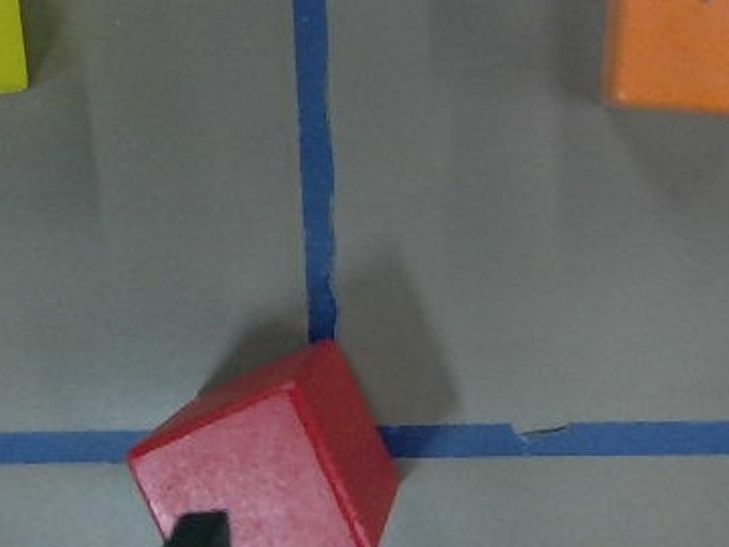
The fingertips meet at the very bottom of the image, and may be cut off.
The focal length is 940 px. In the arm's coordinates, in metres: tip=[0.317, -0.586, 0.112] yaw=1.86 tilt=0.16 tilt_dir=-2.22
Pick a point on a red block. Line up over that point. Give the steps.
Red block: pixel (282, 450)
Spot straight below the gripper: (522, 392)
Offset right in the image ~ -0.059 m
Offset up in the image ~ -0.004 m
Image right, in the arm's axes = (cos(yaw), sin(yaw)) = (cos(1.86), sin(1.86)) = (-0.285, 0.958)
Image up, in the arm's axes = (-sin(yaw), cos(yaw)) = (-0.958, -0.285)
Move = offset right * image right + offset up * image up = -0.059 * (-0.285, 0.958) + (-0.004) * (-0.958, -0.285) = (0.021, -0.055) m
Target = tip + move = (0.317, -0.586) + (0.021, -0.055) = (0.338, -0.641) m
Distance to move = sqrt(0.021**2 + (-0.055)**2) = 0.059 m
Lined up already (within 0.02 m)? 0.059 >= 0.02, so no
